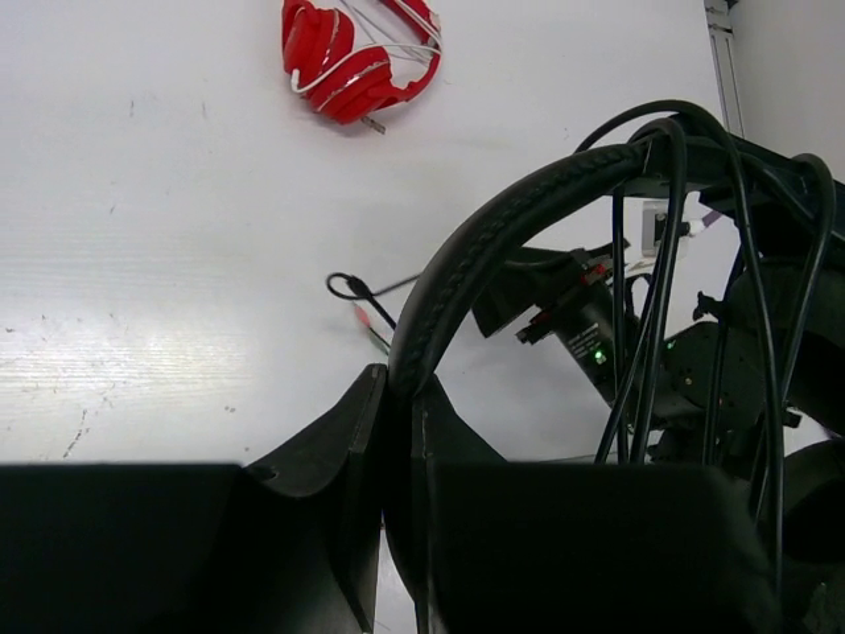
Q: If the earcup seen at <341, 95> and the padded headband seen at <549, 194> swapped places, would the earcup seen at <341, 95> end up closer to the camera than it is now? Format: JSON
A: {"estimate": "yes"}
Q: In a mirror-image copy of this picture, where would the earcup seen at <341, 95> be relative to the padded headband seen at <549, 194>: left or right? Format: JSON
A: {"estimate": "right"}
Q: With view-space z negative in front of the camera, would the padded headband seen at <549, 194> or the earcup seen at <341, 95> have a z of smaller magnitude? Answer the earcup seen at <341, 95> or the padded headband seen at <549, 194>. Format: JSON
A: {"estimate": "the padded headband"}
